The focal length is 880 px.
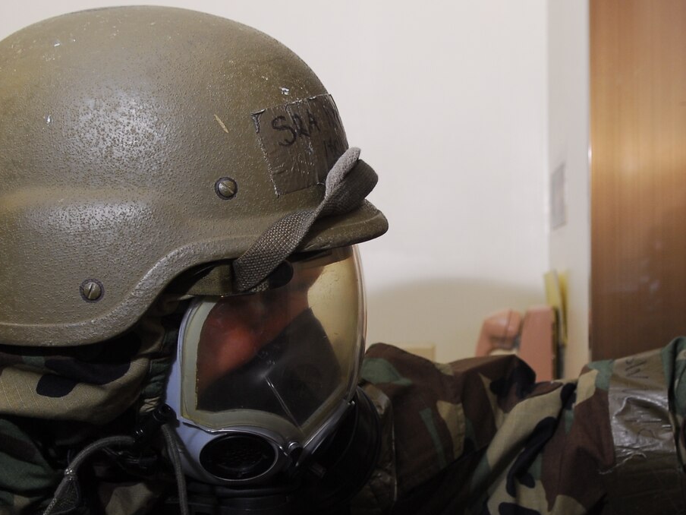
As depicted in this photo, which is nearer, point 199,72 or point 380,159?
point 199,72

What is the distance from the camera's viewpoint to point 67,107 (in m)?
0.72

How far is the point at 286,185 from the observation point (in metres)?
0.74

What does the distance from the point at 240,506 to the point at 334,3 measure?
99 centimetres

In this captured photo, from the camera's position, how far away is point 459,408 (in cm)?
92

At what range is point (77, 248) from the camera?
0.70 meters

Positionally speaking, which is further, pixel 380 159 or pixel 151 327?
pixel 380 159

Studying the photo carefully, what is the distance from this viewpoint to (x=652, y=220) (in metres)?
1.06

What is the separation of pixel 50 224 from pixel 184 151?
0.11 m

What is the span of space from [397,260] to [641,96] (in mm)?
526

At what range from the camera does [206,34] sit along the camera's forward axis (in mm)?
766

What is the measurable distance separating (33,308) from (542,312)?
32.1 inches

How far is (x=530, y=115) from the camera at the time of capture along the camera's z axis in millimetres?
1455

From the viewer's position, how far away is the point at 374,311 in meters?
1.47

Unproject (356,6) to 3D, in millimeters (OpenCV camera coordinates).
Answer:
(27, -401, 1486)

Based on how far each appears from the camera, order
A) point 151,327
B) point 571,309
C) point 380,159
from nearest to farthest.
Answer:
point 151,327 → point 571,309 → point 380,159

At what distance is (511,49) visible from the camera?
4.80 feet

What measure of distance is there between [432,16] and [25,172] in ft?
2.98

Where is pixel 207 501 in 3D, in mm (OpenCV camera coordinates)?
(-109, 200, 723)

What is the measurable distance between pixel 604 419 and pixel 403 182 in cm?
71

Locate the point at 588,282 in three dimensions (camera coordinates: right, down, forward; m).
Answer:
(0.31, 0.03, 1.08)

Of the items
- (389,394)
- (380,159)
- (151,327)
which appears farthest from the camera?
(380,159)

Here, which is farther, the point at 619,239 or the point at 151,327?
the point at 619,239
